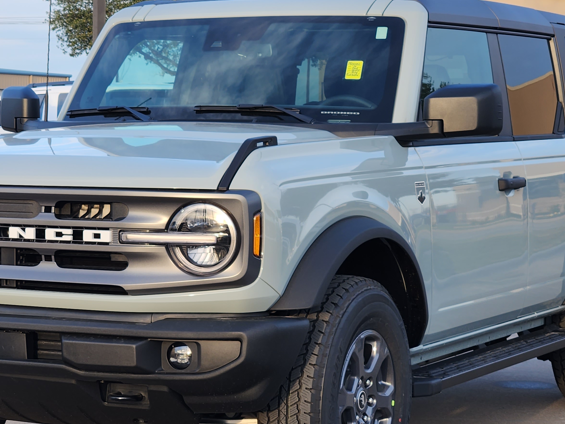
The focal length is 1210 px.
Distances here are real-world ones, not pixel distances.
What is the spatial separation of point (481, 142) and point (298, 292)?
5.93 ft

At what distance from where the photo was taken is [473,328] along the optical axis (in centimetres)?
548

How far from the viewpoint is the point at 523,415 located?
644cm

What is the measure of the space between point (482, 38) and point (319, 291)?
2.29 meters

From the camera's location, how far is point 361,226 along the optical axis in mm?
4387

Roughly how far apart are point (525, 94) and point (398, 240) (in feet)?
6.03

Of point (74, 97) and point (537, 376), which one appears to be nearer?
point (74, 97)

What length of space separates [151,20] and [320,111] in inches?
47.7

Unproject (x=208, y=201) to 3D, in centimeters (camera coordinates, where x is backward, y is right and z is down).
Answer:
(-388, -24, -3)

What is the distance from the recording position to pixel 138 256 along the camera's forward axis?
3.94m

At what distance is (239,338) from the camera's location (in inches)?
151

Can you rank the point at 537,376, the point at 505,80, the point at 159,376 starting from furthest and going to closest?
1. the point at 537,376
2. the point at 505,80
3. the point at 159,376

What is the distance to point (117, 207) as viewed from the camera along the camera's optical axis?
3.97m

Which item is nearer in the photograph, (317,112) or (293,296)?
(293,296)

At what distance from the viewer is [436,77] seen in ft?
17.7

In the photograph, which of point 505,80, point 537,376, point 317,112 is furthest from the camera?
point 537,376

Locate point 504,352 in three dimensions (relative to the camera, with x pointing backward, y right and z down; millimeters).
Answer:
(-5621, 1026, 652)

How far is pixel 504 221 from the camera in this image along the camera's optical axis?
553cm

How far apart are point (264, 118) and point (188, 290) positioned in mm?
1334

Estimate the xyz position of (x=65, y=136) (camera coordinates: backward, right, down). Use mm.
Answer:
(-4809, -867, -304)

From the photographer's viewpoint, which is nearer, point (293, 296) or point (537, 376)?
point (293, 296)

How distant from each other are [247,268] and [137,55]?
6.99 ft

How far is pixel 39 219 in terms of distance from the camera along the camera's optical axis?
13.2 feet
